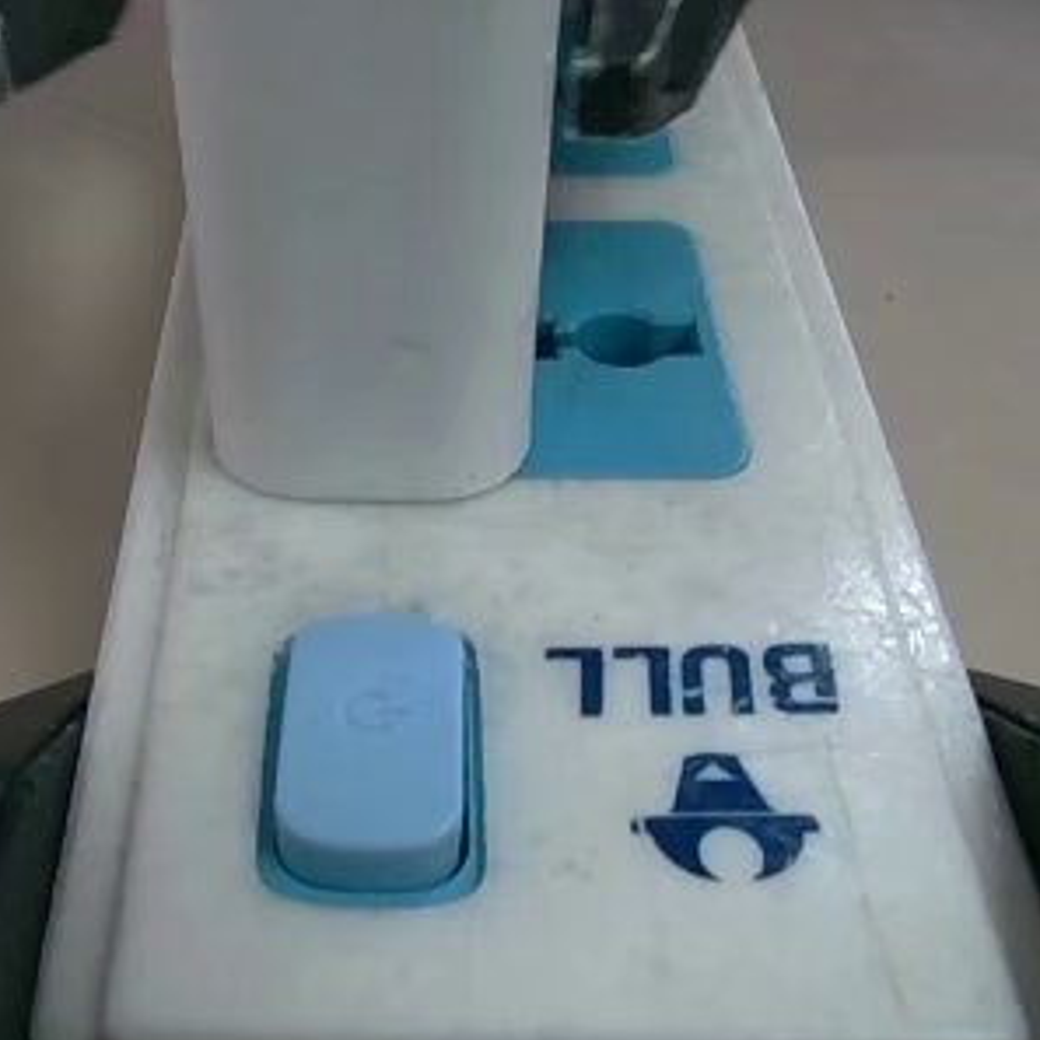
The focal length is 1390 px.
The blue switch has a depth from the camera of 83mm.
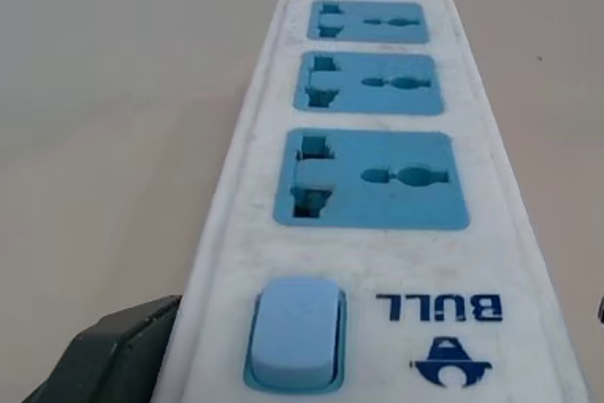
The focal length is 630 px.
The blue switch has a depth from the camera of 78mm.
